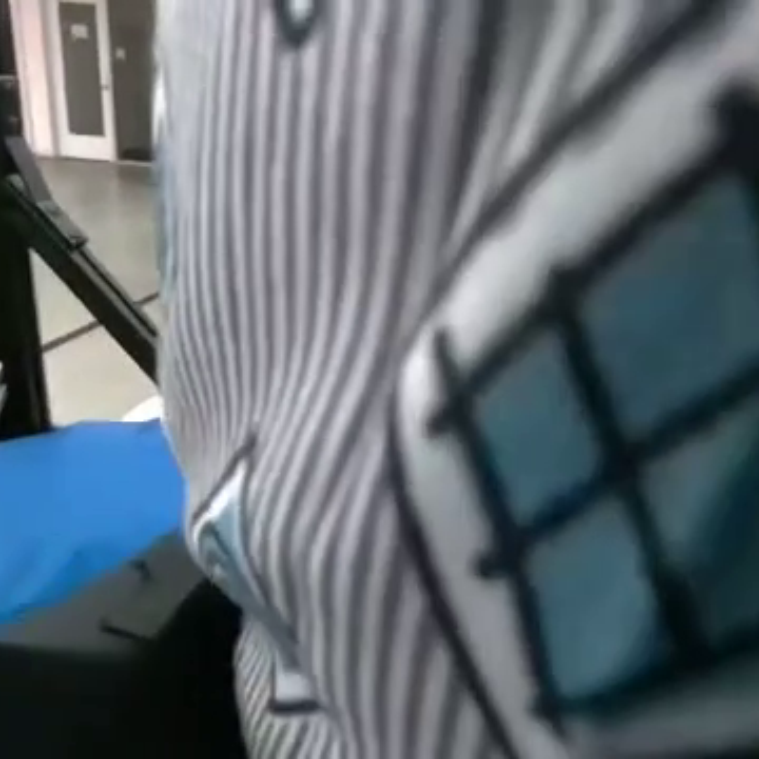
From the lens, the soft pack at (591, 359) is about 4.9 cm away.
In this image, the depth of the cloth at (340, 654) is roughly 6.3 cm.
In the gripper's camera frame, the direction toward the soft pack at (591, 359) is up.
